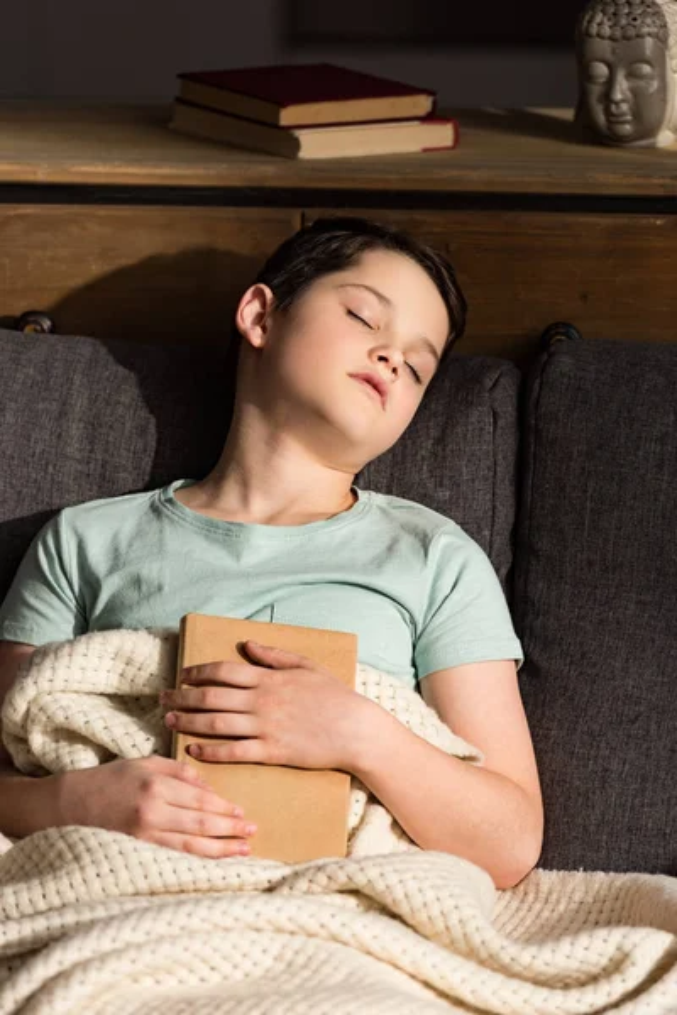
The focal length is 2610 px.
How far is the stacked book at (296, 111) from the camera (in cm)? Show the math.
Opposite edges: (170, 122), (454, 122)
Actual size ~ 28.7 cm
Size in pixels = 454 - 170 = 284 px
Depth = focal length * actual size / size in pixels = 2610 * 28.7 / 284 = 263.8 cm
